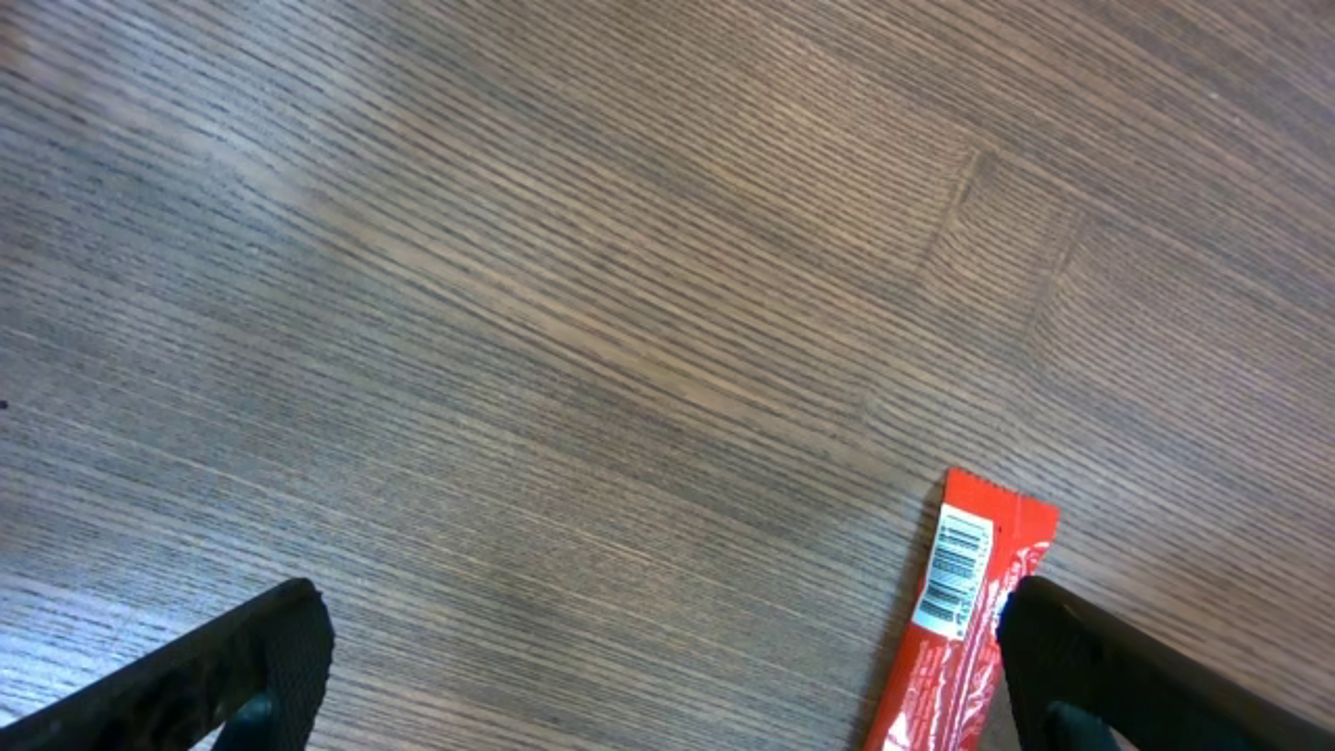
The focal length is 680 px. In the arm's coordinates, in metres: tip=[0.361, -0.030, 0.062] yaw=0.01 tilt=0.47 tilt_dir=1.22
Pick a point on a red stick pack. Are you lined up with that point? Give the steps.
Red stick pack: at (993, 528)
Where the gripper would land: (615, 507)
Error right in the picture ≈ 0.102 m
Error up in the picture ≈ -0.008 m
Picture right, in the arm's axes = (cos(yaw), sin(yaw)) = (cos(0.01), sin(0.01)) = (1.000, 0.010)
Picture up, in the arm's axes = (-sin(yaw), cos(yaw)) = (-0.010, 1.000)
Move = error right × picture right + error up × picture up = 0.102 × (1.000, 0.010) + (-0.008) × (-0.010, 1.000) = (0.102, -0.007) m
New position = tip + move = (0.361, -0.030) + (0.102, -0.007) = (0.463, -0.037) m
Distance to move = √(0.102² + (-0.007)²) = 0.102 m
Lined up (within 0.02 m)? 0.102 ≥ 0.02, so no
